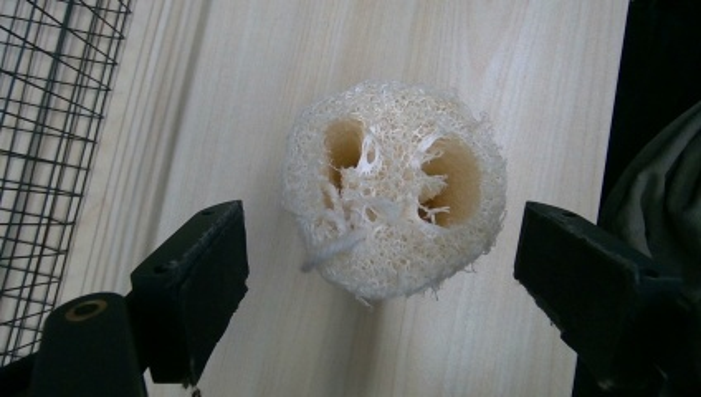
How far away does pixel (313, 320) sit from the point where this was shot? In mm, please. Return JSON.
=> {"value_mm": 168}
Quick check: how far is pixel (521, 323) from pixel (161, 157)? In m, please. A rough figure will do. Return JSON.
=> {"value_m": 0.19}
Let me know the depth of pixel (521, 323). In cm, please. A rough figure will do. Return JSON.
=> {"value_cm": 17}
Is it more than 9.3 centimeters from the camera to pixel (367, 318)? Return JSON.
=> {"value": true}
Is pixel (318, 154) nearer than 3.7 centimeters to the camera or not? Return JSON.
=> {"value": false}
